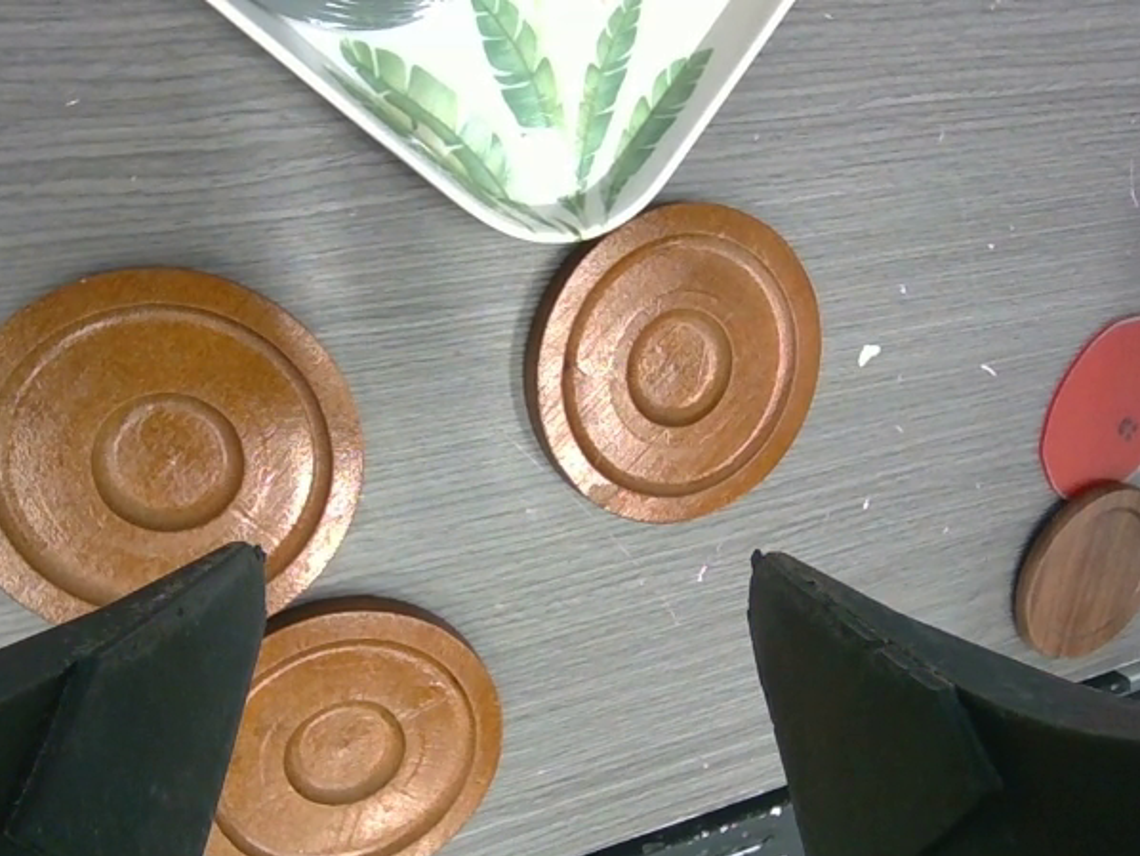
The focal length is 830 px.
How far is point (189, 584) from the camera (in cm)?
11.8
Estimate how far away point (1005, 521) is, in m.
0.369
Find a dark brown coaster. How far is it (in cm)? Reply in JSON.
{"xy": [368, 733], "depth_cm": 28.1}
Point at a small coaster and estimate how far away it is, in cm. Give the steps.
Pixel: (1087, 576)
Opposite edges: (1049, 654), (1132, 487)
Apparent size = sqrt((1132 - 1049)**2 + (654 - 487)**2) = 186 px
True size ~ 8.8 cm
Distance = focal length * true size / apparent size = 830 * 8.8 / 186 = 39.3 cm
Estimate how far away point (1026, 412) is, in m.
0.354
